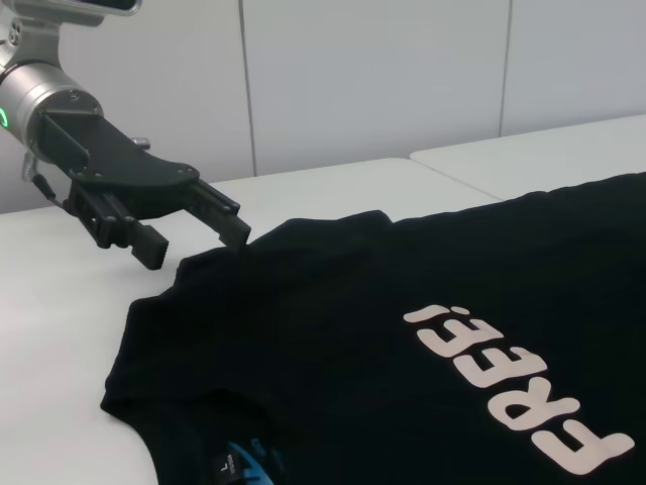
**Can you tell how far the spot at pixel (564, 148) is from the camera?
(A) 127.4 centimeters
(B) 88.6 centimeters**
(B) 88.6 centimeters

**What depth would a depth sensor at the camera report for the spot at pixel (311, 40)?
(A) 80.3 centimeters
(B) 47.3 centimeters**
(A) 80.3 centimeters

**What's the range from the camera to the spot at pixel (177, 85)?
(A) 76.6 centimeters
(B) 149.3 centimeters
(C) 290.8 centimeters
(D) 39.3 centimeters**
(A) 76.6 centimeters

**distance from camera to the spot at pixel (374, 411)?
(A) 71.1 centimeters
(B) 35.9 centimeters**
(B) 35.9 centimeters

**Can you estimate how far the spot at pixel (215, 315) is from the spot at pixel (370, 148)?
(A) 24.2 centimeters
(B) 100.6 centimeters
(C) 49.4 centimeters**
(C) 49.4 centimeters

